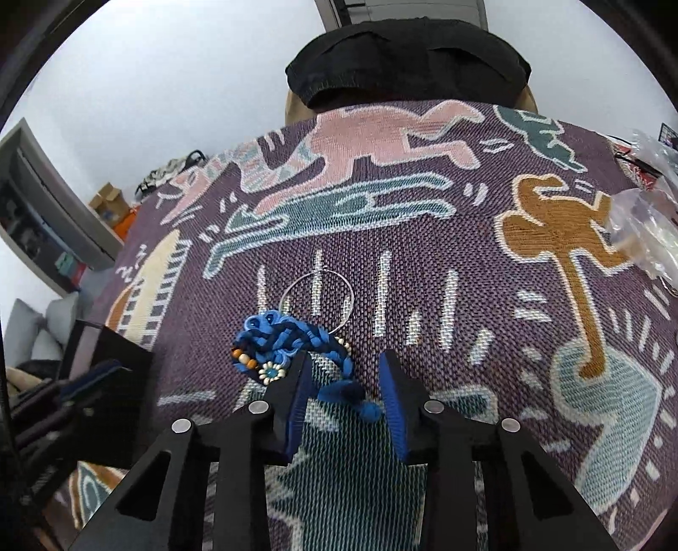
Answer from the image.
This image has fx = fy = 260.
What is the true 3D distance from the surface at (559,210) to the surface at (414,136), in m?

0.174 m

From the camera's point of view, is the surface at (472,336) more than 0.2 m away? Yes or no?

no

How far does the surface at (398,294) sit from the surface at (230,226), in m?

0.189 m

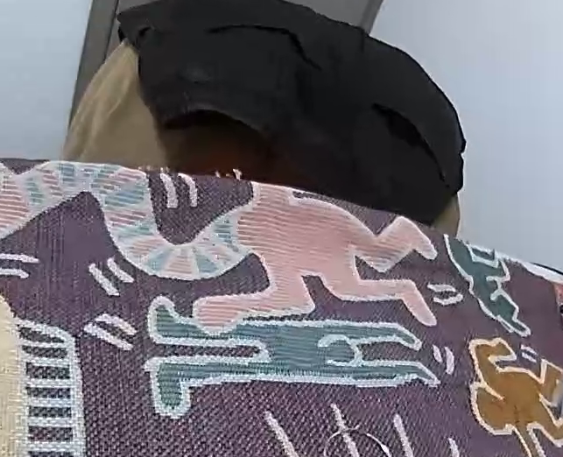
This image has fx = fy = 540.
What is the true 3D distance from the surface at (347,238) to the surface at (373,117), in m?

0.257 m

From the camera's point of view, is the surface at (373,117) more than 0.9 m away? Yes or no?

no

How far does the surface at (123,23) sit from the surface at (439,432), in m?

0.570 m

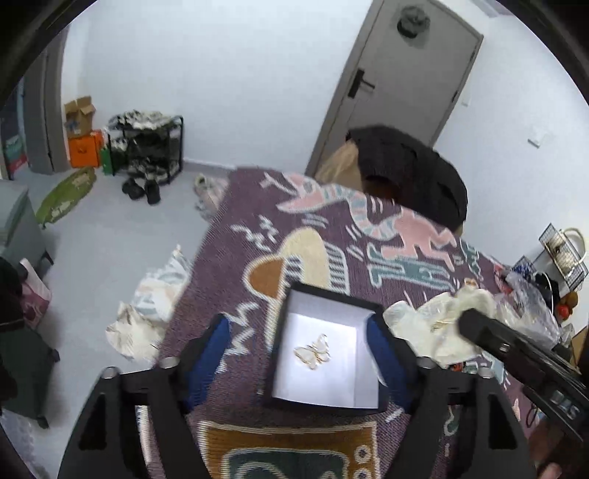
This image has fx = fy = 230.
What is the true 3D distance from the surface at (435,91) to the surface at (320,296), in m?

1.822 m

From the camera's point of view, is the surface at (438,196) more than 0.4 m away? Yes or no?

yes

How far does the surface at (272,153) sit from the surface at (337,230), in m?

1.422 m

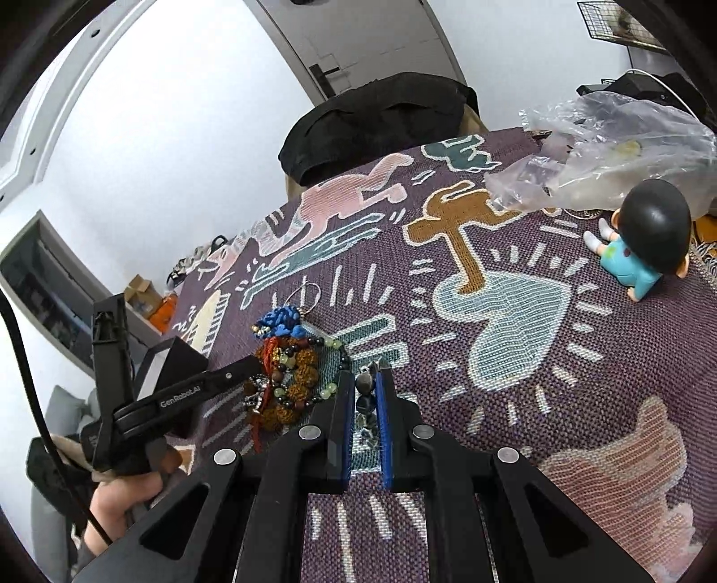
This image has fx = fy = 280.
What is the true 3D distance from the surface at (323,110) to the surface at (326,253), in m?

0.474 m

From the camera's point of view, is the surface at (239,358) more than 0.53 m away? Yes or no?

no

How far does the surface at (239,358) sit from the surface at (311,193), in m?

0.301 m

